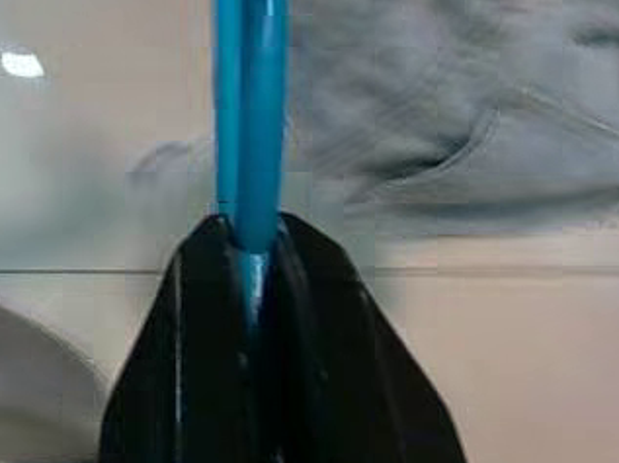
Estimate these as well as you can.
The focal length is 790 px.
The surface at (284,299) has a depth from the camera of 8.5 centimetres.
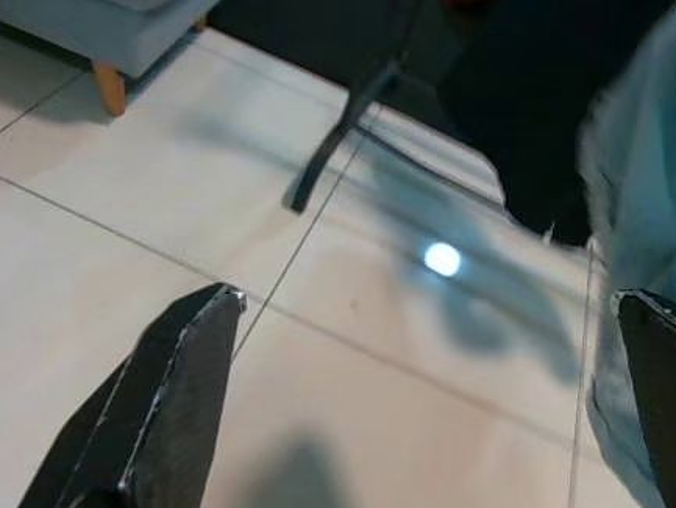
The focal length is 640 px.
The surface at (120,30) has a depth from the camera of 95.7 centimetres.
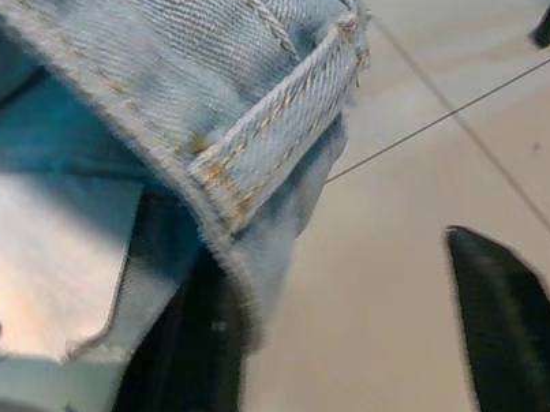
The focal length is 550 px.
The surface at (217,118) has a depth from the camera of 10.3 centimetres.
